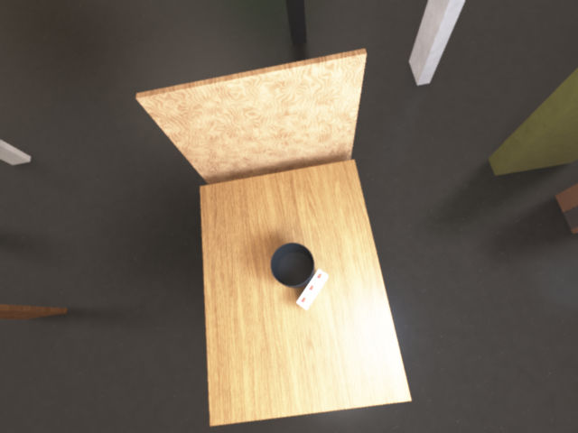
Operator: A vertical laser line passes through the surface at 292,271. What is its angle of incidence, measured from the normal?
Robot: 0°
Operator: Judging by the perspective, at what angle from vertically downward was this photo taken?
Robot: 20°
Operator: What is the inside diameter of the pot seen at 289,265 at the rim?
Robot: 6 inches
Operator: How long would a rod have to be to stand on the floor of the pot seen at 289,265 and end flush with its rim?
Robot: 4 inches
